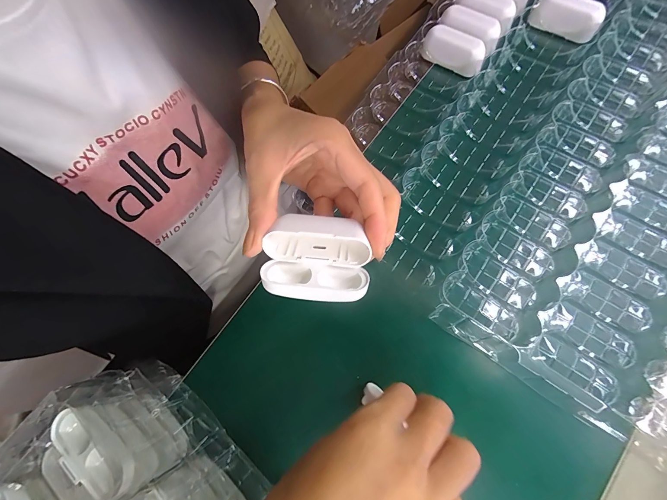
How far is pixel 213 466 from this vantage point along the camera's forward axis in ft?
0.713

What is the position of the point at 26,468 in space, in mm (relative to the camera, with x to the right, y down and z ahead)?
(-205, 146, 200)

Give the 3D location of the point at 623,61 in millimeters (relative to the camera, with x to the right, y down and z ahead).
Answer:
(282, -183, 283)

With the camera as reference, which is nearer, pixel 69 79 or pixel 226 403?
pixel 69 79

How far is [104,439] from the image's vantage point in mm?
193

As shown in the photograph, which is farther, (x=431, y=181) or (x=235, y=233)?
(x=235, y=233)

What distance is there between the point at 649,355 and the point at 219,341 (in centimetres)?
34.4

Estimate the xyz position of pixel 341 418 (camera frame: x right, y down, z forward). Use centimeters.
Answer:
(0.7, 13.6, 23.9)

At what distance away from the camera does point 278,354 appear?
0.839 feet

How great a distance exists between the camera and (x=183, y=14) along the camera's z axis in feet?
0.660

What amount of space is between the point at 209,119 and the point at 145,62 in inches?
2.44

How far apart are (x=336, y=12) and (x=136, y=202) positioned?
0.784 m

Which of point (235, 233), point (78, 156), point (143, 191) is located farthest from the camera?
point (235, 233)

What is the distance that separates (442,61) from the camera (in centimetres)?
30.2

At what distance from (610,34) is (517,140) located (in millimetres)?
140

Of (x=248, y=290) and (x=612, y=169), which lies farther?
(x=248, y=290)

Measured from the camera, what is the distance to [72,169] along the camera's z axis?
17.5 cm

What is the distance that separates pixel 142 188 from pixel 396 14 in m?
1.056

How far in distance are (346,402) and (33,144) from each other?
0.856 ft

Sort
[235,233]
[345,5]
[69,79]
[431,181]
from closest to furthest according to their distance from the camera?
[69,79] < [431,181] < [235,233] < [345,5]

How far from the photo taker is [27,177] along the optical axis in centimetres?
14.7

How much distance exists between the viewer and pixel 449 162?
279 mm

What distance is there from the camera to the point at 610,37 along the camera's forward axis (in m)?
0.286
